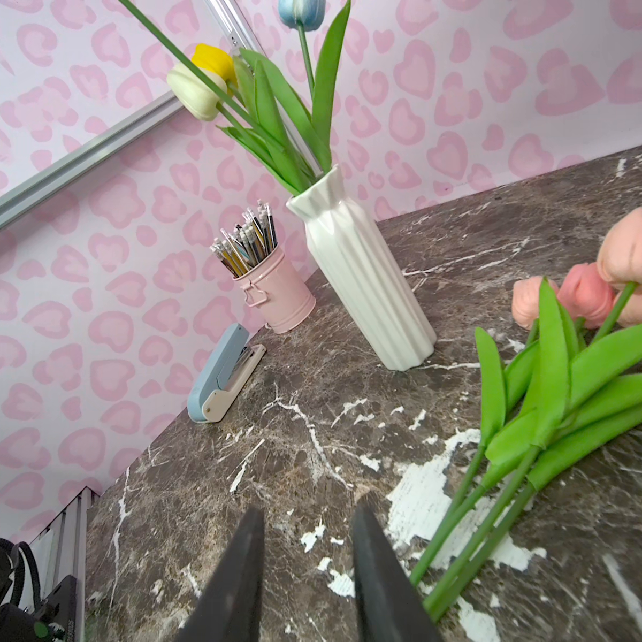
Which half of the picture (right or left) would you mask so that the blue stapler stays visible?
Right

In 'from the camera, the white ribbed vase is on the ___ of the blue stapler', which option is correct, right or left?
Right

